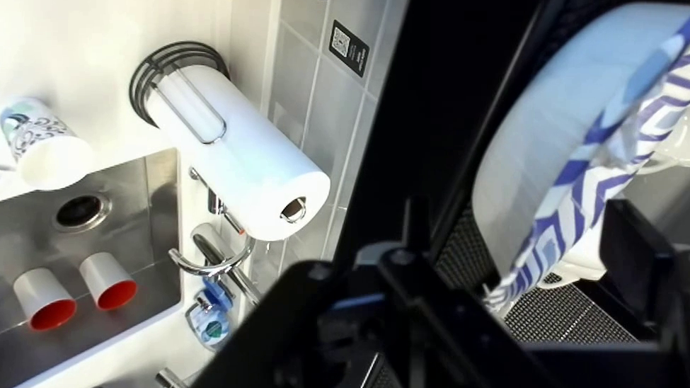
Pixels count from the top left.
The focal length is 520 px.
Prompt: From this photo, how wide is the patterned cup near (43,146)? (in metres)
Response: 0.083 metres

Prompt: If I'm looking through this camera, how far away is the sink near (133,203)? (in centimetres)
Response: 124.0 centimetres

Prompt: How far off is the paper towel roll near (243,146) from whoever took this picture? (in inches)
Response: 29.3 inches

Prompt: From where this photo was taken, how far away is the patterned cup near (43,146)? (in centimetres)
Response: 66.2 centimetres

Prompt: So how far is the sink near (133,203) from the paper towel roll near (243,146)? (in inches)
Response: 26.3 inches

